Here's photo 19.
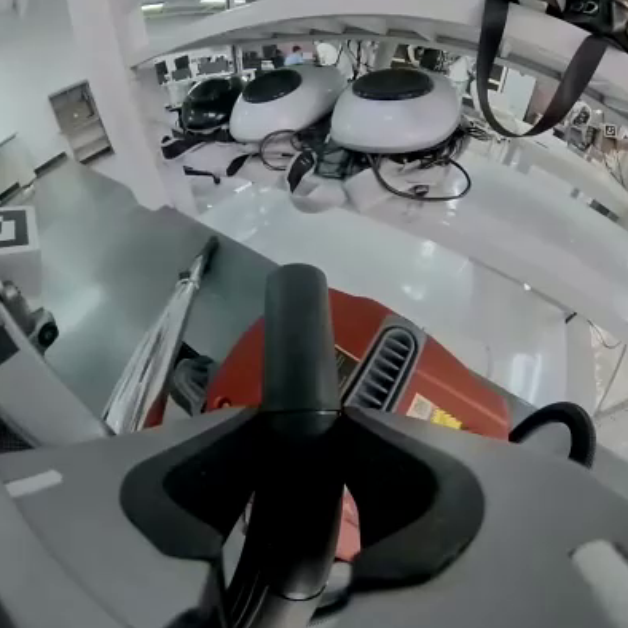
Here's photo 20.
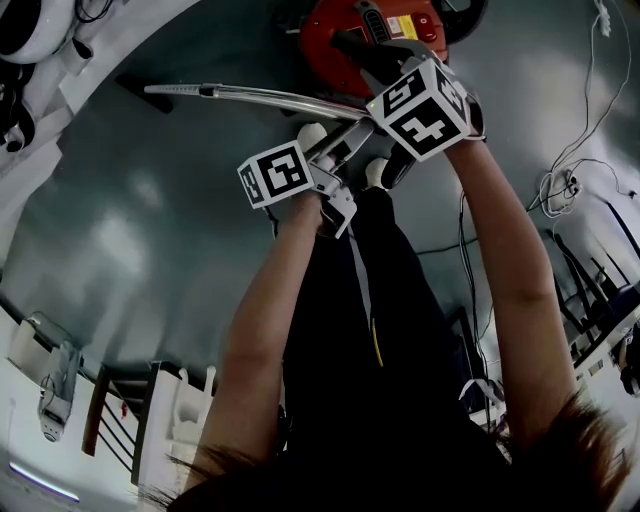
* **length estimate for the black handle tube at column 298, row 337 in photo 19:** 6.7 centimeters
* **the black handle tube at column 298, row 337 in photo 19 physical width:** 3.2 centimeters
